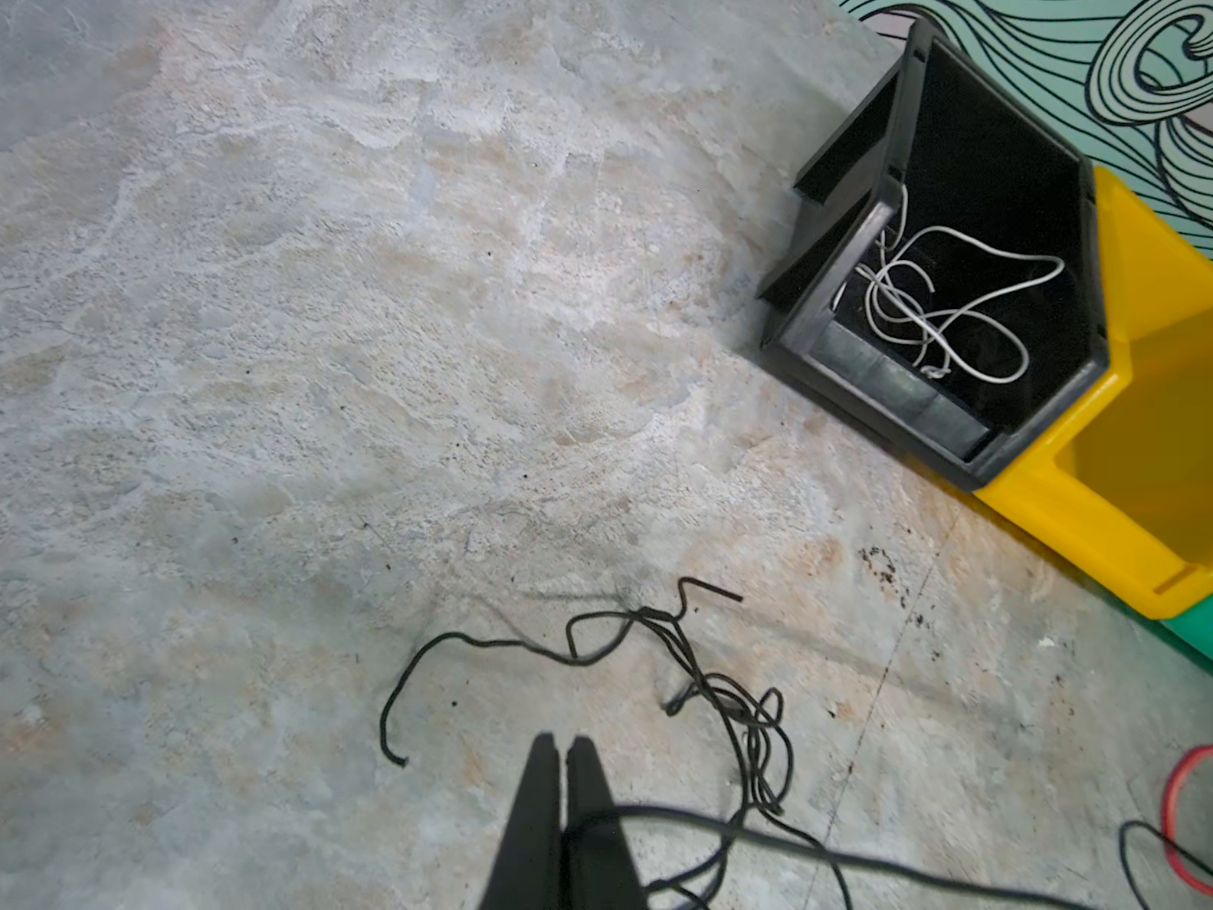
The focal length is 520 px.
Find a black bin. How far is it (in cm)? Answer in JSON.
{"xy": [942, 135], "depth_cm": 28.0}
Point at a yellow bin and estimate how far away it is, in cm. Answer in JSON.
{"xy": [1156, 486], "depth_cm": 27.3}
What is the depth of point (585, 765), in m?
0.083
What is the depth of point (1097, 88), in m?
0.443
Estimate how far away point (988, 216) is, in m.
0.297
